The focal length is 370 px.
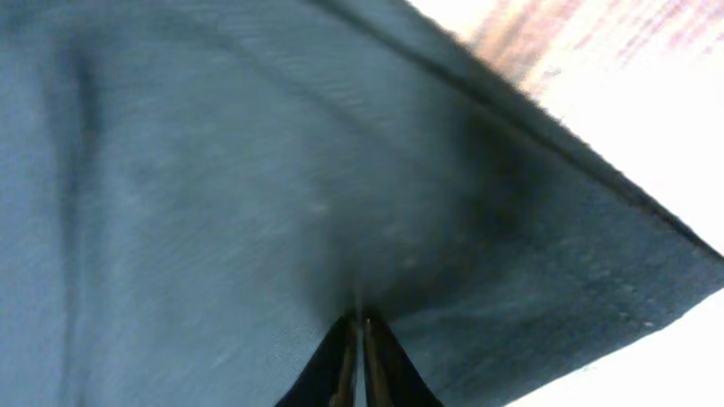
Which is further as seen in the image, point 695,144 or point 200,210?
point 200,210

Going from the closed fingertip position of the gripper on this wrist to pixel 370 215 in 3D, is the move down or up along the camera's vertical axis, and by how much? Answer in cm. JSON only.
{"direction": "up", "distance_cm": 3.2}

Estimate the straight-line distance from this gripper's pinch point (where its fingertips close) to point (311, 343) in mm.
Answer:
23

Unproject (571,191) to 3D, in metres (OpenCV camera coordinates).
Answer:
(0.045, -0.002, 0.077)

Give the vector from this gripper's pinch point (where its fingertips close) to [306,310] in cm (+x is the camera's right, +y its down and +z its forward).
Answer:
(-1.5, -0.3, 1.3)

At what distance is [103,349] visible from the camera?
5.79 inches

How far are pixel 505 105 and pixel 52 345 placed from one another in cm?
20.2

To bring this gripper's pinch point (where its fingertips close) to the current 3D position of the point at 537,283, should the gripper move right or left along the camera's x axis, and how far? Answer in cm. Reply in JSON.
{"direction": "right", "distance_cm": 4.3}

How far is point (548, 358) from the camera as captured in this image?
0.094 m

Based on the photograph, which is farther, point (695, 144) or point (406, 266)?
point (406, 266)

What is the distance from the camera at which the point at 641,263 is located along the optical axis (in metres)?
0.079

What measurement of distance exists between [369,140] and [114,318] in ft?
0.401

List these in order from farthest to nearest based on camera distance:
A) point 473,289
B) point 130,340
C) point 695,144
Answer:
point 130,340 > point 473,289 > point 695,144

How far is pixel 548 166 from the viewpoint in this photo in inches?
3.01

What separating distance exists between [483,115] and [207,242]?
0.084 meters

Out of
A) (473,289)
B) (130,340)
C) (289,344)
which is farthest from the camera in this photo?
(130,340)

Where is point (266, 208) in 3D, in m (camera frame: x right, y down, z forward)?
(-0.025, 0.002, 0.099)

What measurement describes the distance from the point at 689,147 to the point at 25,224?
0.637 feet

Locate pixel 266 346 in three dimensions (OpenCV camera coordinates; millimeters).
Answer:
(-30, 47, 118)

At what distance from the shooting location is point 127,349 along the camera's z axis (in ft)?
0.463

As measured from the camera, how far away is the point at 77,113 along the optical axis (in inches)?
4.07

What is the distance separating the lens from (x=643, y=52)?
6.6cm

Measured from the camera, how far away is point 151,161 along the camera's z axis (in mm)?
102

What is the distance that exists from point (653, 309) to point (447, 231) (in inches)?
1.93

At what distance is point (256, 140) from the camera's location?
92 millimetres

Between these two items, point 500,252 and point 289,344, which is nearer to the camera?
point 500,252
